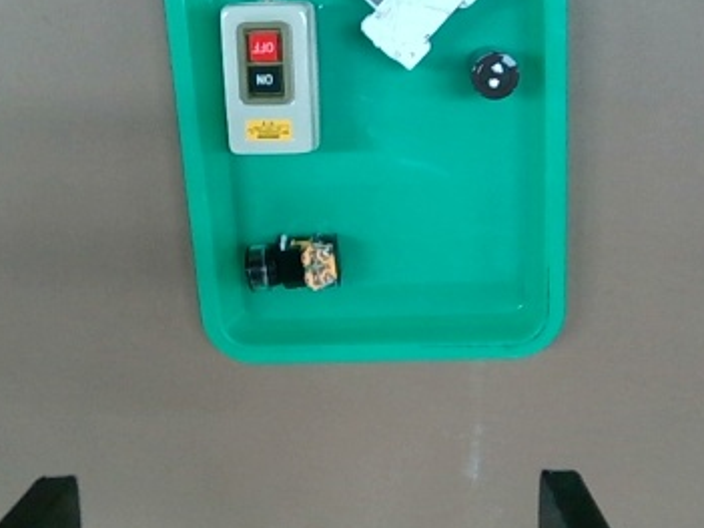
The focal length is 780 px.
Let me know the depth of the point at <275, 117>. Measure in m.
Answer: Maybe 0.501 m.
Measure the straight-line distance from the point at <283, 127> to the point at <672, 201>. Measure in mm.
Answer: Roughly 281 mm.
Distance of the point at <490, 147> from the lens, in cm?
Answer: Close to 54.6 cm.
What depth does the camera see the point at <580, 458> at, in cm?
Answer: 62.6 cm, roughly.
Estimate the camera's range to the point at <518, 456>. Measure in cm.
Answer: Its depth is about 63.0 cm.
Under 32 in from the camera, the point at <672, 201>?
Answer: Yes.
